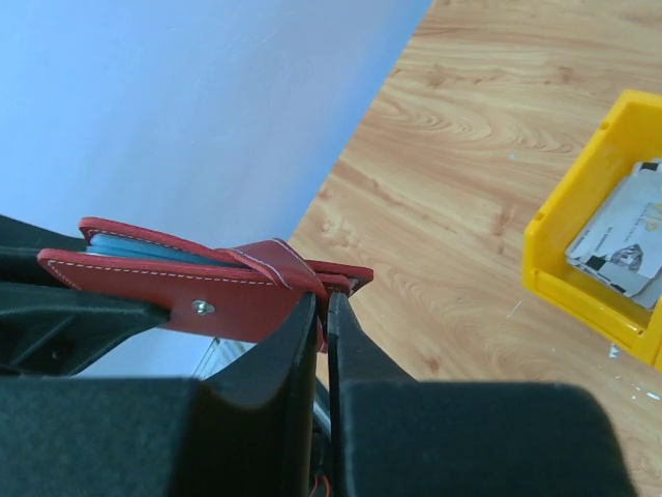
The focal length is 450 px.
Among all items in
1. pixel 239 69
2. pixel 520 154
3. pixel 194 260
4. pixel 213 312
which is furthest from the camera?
pixel 239 69

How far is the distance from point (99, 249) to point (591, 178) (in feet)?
1.208

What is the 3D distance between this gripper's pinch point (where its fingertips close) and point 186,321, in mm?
66

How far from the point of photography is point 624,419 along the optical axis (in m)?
0.339

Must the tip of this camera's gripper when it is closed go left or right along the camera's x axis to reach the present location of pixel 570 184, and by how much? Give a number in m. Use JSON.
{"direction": "right", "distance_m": 0.197}

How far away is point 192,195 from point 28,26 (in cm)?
26.6

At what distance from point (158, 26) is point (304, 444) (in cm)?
59.2

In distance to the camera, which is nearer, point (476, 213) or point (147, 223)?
point (476, 213)

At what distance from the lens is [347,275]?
16.5 cm

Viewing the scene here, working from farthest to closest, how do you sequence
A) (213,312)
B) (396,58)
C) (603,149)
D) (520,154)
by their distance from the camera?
(396,58)
(520,154)
(603,149)
(213,312)

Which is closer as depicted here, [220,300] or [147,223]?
[220,300]

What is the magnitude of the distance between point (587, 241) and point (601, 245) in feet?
0.045

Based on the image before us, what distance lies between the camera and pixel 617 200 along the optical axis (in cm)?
37.5

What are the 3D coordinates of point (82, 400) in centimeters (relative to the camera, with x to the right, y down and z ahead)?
(-1.9, 1.1, 3.4)

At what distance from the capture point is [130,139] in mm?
583

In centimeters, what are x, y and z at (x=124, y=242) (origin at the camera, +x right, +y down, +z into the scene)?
(-6.8, -0.2, 15.0)

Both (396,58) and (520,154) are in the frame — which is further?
(396,58)

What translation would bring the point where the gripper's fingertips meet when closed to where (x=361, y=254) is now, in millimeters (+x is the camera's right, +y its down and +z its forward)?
(43, -11, 455)

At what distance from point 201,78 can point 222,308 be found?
0.512 meters

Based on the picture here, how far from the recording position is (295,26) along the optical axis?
0.631m

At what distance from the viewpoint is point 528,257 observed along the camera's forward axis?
378 mm

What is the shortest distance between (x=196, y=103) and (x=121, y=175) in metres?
0.138

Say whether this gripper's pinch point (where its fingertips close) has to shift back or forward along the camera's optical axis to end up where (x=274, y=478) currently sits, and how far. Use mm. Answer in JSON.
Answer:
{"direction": "back", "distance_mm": 89}

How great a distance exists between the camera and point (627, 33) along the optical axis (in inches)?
17.50

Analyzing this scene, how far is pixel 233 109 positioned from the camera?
0.635m

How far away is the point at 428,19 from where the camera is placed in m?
0.675

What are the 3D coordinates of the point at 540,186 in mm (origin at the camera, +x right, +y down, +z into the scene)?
(219, -64, 456)
